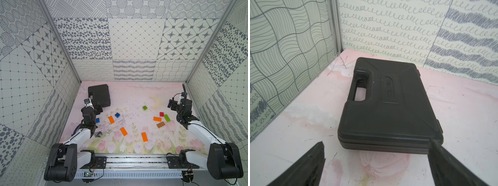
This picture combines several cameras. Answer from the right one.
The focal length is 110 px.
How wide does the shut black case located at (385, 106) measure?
17.6 centimeters
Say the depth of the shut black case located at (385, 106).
21.5 centimeters
